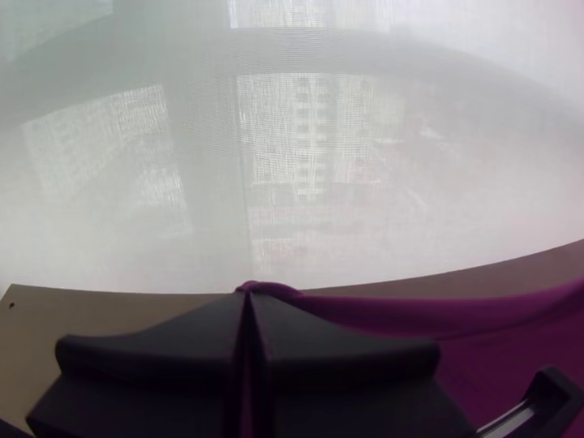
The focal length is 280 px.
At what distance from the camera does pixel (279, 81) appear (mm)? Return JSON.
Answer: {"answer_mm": 301}
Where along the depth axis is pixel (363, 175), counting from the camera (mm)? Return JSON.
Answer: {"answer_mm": 366}
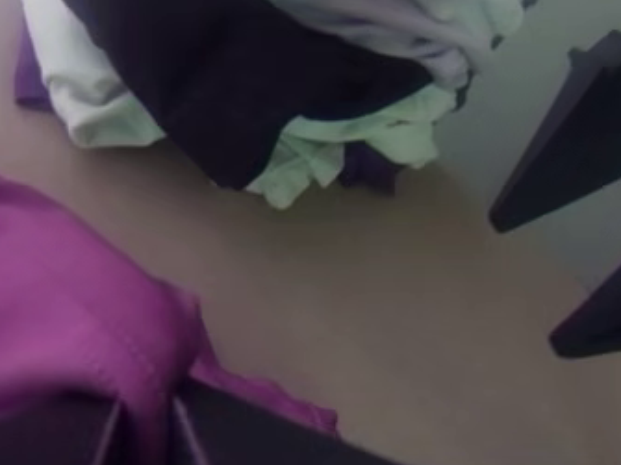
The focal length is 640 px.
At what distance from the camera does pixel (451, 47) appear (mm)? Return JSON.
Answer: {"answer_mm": 401}
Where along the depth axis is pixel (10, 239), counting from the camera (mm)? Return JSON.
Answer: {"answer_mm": 109}
